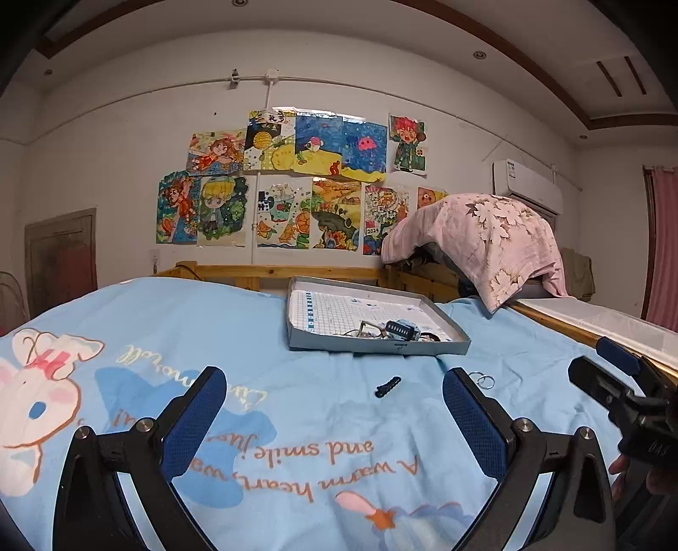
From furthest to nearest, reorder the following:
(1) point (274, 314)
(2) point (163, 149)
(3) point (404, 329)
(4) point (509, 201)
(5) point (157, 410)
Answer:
(2) point (163, 149) → (4) point (509, 201) → (1) point (274, 314) → (3) point (404, 329) → (5) point (157, 410)

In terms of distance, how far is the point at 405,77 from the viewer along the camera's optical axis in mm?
1165

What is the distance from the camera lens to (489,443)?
0.06m

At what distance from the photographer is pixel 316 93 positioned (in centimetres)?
110.7

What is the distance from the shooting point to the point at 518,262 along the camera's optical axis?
0.60m

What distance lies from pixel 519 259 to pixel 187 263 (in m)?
1.35

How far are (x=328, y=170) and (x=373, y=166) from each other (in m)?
0.25

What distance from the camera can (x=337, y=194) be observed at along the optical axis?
1261mm

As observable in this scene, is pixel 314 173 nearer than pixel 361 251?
Yes

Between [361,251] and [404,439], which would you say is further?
[361,251]

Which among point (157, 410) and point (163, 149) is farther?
point (163, 149)

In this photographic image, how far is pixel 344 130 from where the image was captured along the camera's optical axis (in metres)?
1.19

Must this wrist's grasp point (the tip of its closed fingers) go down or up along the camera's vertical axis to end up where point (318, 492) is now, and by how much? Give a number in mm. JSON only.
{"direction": "down", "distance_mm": 132}

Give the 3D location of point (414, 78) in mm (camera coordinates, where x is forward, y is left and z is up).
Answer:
(1175, -507, 1389)

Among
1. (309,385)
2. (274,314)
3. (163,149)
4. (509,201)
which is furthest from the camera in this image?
(163,149)

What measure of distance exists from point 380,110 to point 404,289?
3.372ft

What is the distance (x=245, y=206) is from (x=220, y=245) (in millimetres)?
231

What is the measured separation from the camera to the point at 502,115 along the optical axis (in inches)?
53.26

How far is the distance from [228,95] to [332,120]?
0.60 metres

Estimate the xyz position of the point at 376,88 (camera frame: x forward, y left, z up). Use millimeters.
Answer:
(1157, -238, 1207)

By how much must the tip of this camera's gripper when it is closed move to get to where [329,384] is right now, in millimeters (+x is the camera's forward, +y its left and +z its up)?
(215, 7, -88)

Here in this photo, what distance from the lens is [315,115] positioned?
1.14 meters

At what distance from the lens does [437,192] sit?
4.497 feet

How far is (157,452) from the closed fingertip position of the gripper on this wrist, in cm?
9.4

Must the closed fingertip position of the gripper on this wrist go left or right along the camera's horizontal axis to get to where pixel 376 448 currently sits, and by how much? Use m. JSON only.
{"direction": "right", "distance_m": 0.042}

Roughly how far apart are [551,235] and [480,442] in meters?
0.97

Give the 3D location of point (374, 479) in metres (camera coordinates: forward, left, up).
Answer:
(0.187, -0.035, -0.162)
